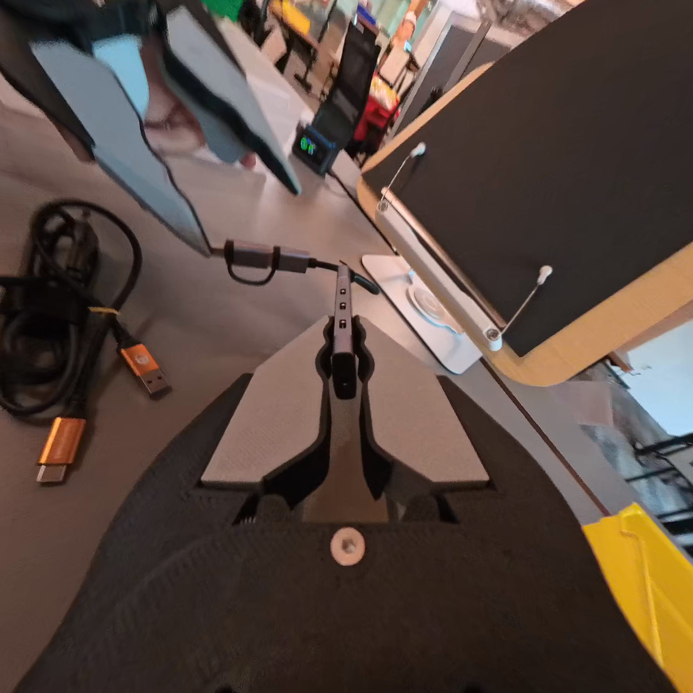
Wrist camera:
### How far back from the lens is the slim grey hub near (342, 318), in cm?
Maybe 13.0cm.

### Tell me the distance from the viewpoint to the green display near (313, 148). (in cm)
53.9cm.

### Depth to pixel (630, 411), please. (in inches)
I'd estimate 169.2in.

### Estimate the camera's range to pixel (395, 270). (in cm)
48.8cm from the camera.

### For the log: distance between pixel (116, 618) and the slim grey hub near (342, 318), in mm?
I'd say 107mm.

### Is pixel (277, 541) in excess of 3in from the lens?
Nope.

